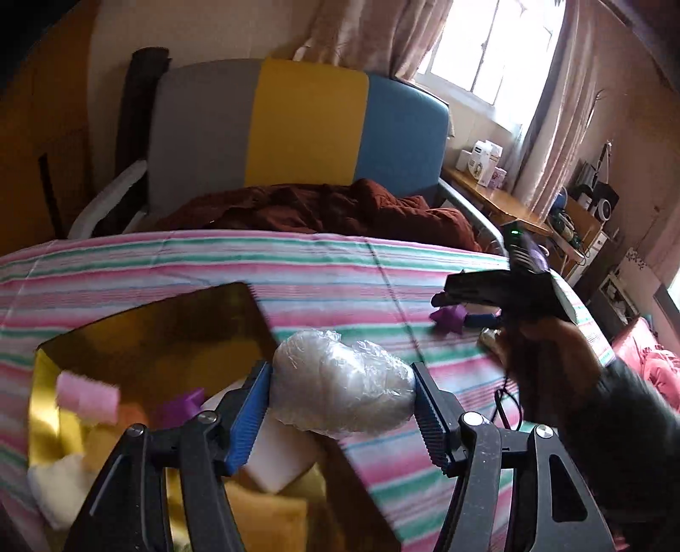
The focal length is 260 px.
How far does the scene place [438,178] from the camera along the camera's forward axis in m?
0.947

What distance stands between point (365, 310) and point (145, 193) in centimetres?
90.2

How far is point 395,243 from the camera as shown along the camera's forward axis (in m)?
0.478

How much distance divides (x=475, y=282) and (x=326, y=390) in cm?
20.3

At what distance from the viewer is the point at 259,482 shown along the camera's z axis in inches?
6.04

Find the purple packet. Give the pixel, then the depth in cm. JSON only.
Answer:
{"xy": [446, 319], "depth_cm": 33.3}

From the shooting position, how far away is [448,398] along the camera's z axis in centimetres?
8.7

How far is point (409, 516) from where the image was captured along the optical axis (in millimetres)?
163

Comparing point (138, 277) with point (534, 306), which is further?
point (138, 277)

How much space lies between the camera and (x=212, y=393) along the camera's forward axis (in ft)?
0.705

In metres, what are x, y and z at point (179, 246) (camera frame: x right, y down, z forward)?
(-0.244, -0.078, 0.345)

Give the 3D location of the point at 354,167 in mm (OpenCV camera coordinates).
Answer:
(57, -461, 841)

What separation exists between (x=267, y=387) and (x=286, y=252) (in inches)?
11.74

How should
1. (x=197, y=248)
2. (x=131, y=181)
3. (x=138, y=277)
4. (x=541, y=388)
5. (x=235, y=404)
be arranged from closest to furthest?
(x=235, y=404) → (x=541, y=388) → (x=138, y=277) → (x=197, y=248) → (x=131, y=181)

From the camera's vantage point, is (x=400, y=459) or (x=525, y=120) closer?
(x=400, y=459)

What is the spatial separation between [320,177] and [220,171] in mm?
348

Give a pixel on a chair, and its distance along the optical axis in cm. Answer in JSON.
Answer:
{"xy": [298, 128], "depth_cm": 72.1}

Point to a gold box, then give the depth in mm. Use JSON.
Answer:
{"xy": [140, 323], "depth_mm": 211}

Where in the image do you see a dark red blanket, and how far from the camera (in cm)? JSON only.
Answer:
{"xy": [323, 208], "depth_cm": 72.9}

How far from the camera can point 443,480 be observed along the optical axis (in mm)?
192

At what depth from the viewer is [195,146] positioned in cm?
66.4
